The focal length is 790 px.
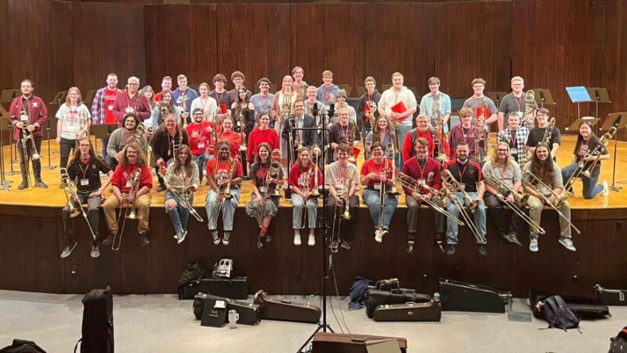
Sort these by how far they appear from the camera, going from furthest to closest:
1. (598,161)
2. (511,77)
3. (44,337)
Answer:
(511,77)
(598,161)
(44,337)

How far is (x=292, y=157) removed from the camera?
9.91 metres

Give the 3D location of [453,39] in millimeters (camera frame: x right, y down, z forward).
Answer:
(2754, -2692, 15500)

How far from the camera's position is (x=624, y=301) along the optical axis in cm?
847

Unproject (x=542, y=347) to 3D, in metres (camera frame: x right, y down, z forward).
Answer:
(2.12, 1.59, 7.32)

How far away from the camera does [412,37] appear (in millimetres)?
15695

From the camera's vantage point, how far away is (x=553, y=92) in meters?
15.1

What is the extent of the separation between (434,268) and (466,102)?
2837 mm

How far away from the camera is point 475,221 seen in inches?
337

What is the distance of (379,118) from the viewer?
986cm

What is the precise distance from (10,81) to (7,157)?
69.9 inches

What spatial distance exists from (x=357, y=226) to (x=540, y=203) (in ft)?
6.61

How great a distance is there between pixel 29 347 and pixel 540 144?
5.69 meters

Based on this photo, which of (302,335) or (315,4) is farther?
(315,4)

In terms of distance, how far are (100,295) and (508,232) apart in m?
4.44

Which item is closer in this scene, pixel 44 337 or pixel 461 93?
pixel 44 337

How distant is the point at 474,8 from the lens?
15258mm

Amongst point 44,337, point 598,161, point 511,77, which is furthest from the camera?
point 511,77

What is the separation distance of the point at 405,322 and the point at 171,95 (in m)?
5.01

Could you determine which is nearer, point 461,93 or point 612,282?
point 612,282

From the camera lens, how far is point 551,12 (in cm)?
1491

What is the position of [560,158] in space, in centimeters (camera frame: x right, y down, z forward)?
(380, -28, 1214)

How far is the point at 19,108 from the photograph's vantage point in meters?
10.7
